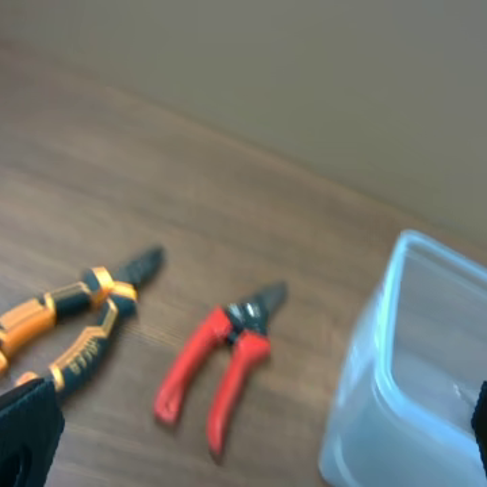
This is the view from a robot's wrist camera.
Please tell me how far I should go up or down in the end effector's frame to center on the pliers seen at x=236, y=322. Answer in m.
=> Down 0.122 m.
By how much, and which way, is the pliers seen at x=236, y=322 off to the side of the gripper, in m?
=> Left 0.026 m.
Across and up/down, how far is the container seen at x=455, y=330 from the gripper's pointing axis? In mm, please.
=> Right 152 mm, then down 152 mm.
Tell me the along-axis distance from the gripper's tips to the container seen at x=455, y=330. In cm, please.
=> Around 22.4 cm.
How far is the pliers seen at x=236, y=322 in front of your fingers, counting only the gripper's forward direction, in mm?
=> Around 195 mm.
